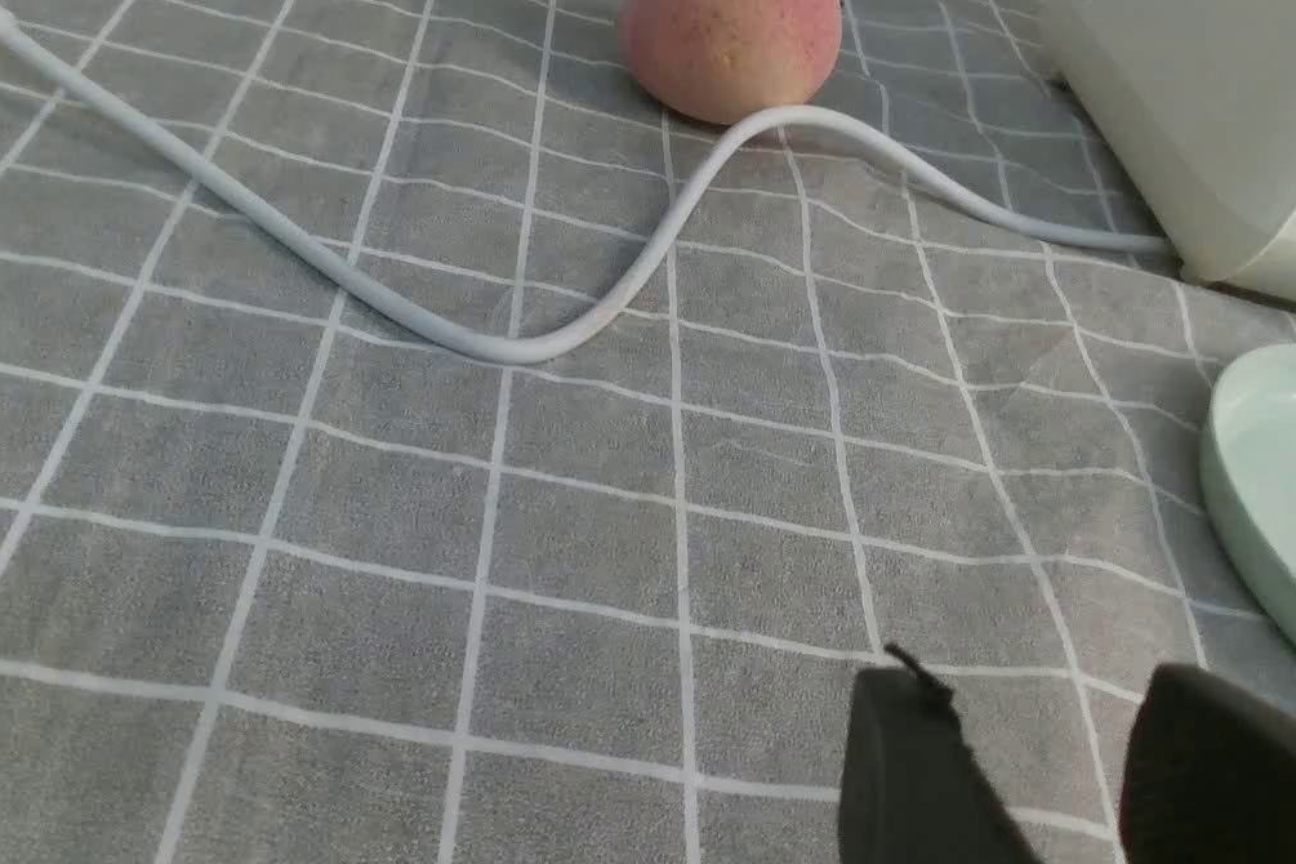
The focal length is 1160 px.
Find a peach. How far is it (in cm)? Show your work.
Position in the image: (727, 36)
Edges: (624, 50), (838, 50)
Size in the image = 838 - 624 = 214 px
Physical size ≈ 7.5 cm
Depth = focal length × physical size / size in the image = 1160 × 7.5 / 214 = 40.7 cm
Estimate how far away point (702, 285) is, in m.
0.370
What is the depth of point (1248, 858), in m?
0.094
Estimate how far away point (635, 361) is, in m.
0.330
